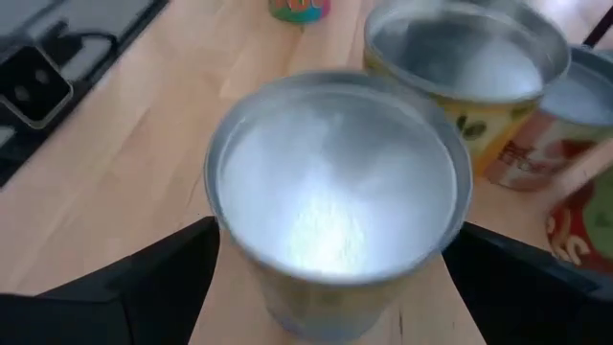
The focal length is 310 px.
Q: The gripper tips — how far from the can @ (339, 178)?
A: 0.031 m
